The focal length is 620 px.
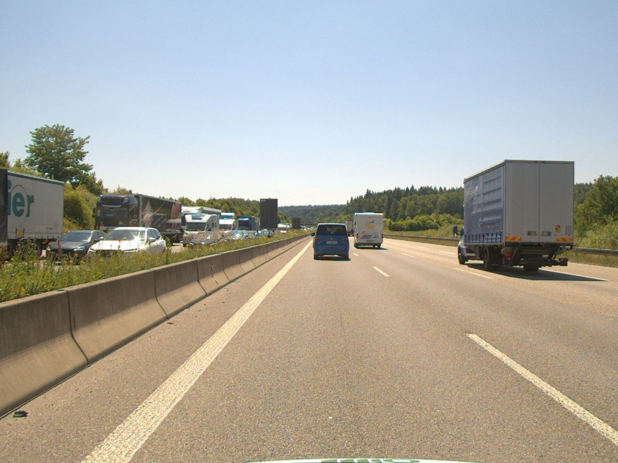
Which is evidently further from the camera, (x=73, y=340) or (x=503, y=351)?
(x=503, y=351)

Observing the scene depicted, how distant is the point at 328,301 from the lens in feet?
43.9

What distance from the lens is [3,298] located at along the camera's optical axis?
607cm

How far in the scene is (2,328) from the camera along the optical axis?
17.7 feet

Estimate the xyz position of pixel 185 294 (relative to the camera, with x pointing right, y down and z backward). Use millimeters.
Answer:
(-2394, 1172, -12287)

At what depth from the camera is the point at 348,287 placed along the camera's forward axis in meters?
16.8

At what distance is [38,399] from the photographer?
5.61m

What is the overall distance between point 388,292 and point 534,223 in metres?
8.20

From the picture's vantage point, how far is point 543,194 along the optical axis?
21132 mm

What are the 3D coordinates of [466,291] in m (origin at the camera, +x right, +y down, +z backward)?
(4.05, 1.49, -15.94)

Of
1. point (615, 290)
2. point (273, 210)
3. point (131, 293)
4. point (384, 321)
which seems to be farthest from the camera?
point (273, 210)

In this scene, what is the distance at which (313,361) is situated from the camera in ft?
24.0

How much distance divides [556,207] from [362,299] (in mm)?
10478

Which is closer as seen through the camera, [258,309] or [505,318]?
[505,318]

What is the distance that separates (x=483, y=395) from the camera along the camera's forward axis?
5807mm

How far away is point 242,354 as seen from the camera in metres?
7.75

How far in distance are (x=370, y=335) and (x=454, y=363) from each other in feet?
6.34

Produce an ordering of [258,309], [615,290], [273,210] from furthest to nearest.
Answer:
[273,210] → [615,290] → [258,309]

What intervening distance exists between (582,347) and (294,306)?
5.89 metres

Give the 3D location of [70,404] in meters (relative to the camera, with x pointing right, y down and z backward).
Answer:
(-2.09, 1.45, -5.58)

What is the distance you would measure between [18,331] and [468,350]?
5241 mm

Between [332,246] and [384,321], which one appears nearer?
[384,321]

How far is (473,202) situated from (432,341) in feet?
62.0
